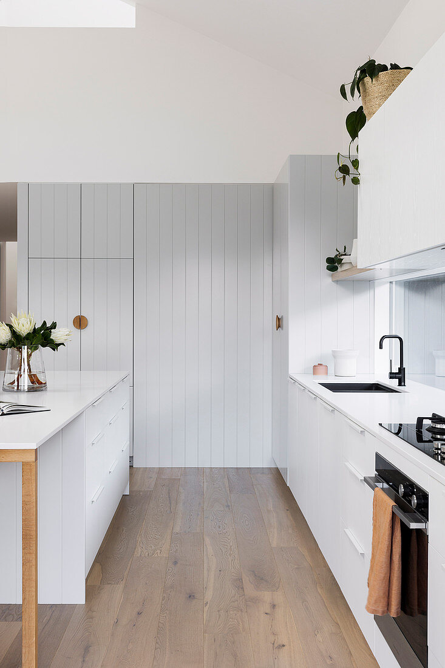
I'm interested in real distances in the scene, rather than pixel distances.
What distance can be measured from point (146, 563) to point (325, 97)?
3738 millimetres

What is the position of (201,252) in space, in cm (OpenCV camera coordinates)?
(-17, -66, 442)

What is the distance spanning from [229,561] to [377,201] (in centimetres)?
186

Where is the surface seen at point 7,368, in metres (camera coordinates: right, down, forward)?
(-1.07, 0.17, 2.70)

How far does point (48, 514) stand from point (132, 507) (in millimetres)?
1303

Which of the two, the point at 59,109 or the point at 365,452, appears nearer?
the point at 365,452

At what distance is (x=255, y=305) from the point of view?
445cm

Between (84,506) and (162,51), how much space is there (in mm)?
3748

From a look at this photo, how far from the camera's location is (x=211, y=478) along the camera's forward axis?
4.12 meters

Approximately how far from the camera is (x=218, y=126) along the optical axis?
4.44 metres

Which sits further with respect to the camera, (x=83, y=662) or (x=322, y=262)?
(x=322, y=262)

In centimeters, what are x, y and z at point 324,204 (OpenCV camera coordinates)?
(66, -84, 350)

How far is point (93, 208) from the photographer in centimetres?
438

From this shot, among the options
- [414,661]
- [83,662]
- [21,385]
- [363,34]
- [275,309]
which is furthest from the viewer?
[275,309]

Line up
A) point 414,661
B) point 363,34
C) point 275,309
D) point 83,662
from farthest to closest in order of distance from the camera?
point 275,309 > point 363,34 > point 83,662 > point 414,661

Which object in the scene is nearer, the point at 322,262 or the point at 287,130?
the point at 322,262

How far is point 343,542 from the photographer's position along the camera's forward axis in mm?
2178

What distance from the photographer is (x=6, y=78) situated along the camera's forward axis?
443cm

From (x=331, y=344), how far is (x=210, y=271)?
132 centimetres

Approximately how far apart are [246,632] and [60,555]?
814mm

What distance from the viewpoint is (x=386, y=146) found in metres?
2.24

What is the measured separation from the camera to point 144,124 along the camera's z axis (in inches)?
175

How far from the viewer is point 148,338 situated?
14.5 ft
